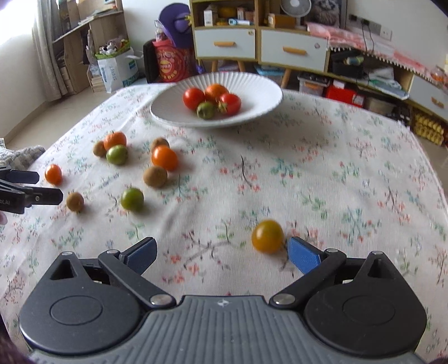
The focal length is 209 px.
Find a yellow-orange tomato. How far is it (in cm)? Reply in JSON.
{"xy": [267, 236], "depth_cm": 17.1}
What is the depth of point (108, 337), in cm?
3.6
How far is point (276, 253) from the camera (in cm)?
18.0
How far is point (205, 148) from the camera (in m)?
0.277
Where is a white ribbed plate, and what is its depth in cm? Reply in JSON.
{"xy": [252, 86], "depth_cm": 34.1}
